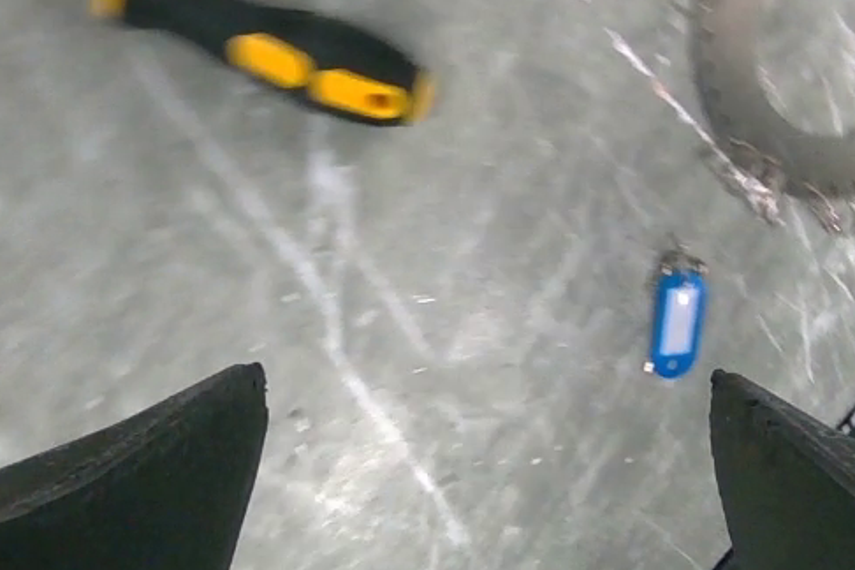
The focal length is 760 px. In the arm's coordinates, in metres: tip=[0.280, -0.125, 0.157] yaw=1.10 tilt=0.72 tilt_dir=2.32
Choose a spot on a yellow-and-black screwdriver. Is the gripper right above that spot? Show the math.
Yellow-and-black screwdriver: at (303, 51)
Spot straight below the gripper: (391, 256)
Gap right in the picture: about -0.029 m
Gap up in the picture: about 0.070 m
Picture right, in the arm's axes = (cos(yaw), sin(yaw)) = (cos(1.10), sin(1.10)) = (0.454, 0.891)
Picture up, in the arm's axes = (-sin(yaw), cos(yaw)) = (-0.891, 0.454)
Move = gap right * picture right + gap up * picture up = -0.029 * (0.454, 0.891) + 0.070 * (-0.891, 0.454) = (-0.076, 0.006) m
Target = tip + move = (0.280, -0.125) + (-0.076, 0.006) = (0.204, -0.119) m
Length of the move = sqrt((-0.076)^2 + 0.006^2) = 0.076 m
Lined up (within 0.02 m)? 0.076 >= 0.02, so no
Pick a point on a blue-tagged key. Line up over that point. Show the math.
Blue-tagged key: at (681, 271)
Spot straight below the gripper: (391, 256)
Gap right in the picture: about 0.124 m
Gap up in the picture: about -0.012 m
Picture right, in the arm's axes = (cos(yaw), sin(yaw)) = (cos(1.10), sin(1.10)) = (0.454, 0.891)
Picture up, in the arm's axes = (-sin(yaw), cos(yaw)) = (-0.891, 0.454)
Move = gap right * picture right + gap up * picture up = 0.124 * (0.454, 0.891) + (-0.012) * (-0.891, 0.454) = (0.067, 0.105) m
Target = tip + move = (0.280, -0.125) + (0.067, 0.105) = (0.347, -0.020) m
Length of the move = sqrt(0.067^2 + 0.105^2) = 0.125 m
Lined up to begin with (within 0.02 m)? 0.125 >= 0.02, so no
